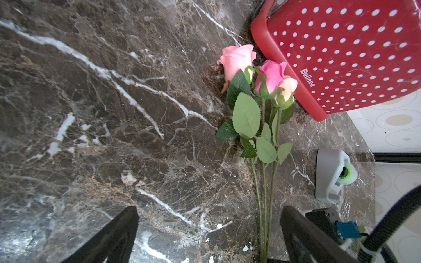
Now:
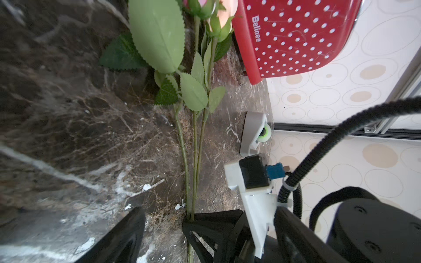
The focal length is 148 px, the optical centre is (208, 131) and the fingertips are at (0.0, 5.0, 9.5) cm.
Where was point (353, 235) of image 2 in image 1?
out of view
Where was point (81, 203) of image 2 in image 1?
[182, 232]
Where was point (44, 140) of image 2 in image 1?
[168, 193]
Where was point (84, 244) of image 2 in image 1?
[184, 261]
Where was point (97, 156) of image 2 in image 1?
[190, 202]
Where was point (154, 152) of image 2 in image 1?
[223, 198]
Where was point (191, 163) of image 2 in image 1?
[255, 208]
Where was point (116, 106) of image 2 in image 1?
[199, 169]
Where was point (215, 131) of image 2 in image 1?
[278, 175]
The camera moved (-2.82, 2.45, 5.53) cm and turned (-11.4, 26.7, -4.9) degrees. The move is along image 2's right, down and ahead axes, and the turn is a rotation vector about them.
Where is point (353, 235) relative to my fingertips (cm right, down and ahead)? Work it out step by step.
In image 1: out of view, so can't triangulate
Estimated depth ≈ 9.5 cm
Right of the camera ≈ 9.4 cm
Down from the camera ≈ 6.3 cm
From the fingertips = (right, down, depth) - fingertips = (9.4, 6.3, 9.5) - (0.0, 5.0, 9.5) = (9.4, 1.3, 0.0) cm
Between the fingers? no
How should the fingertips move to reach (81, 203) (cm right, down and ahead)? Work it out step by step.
In image 1: (182, 232)
Lens distortion: small, but non-square pixels can throw off triangulation
Estimated depth ≈ 11.0 cm
Right of the camera ≈ -9.5 cm
Down from the camera ≈ 5.1 cm
From the fingertips = (right, down, depth) - fingertips = (-9.5, 5.1, 11.0) - (0.0, 5.0, 9.5) = (-9.5, 0.1, 1.5) cm
Between the fingers? no
